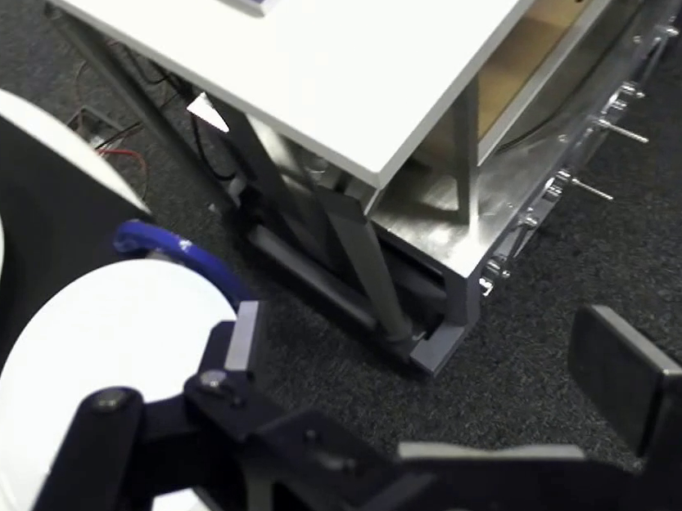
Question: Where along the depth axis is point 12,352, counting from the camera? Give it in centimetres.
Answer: Approximately 39.1 centimetres

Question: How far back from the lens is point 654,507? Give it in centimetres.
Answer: Approximately 7.5 centimetres

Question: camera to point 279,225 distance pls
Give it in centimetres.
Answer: Approximately 115.6 centimetres

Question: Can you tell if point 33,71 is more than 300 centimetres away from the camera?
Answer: Nope

